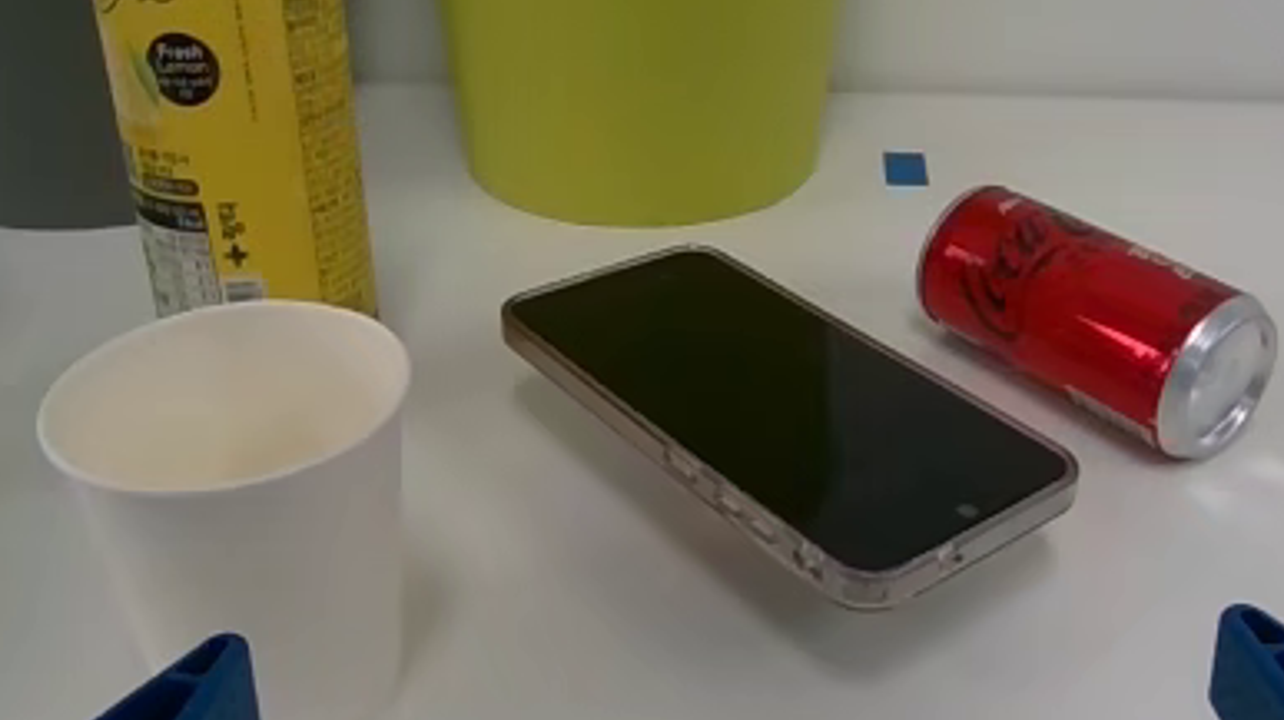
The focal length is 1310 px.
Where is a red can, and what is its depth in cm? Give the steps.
Position in the image: (1099, 316)
Edges: (934, 226), (1257, 403)
Apparent size = sqrt((1257 - 934)^2 + (403 - 226)^2) = 368 px
Physical size ≈ 11.5 cm
Depth = focal length * physical size / apparent size = 1310 * 11.5 / 368 = 40.9 cm
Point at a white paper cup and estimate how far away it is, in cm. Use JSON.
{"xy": [240, 512], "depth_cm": 23.9}
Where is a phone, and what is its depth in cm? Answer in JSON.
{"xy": [794, 419], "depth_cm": 33.9}
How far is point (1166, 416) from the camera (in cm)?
37.1
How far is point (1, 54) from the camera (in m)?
0.47
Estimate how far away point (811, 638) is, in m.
0.32
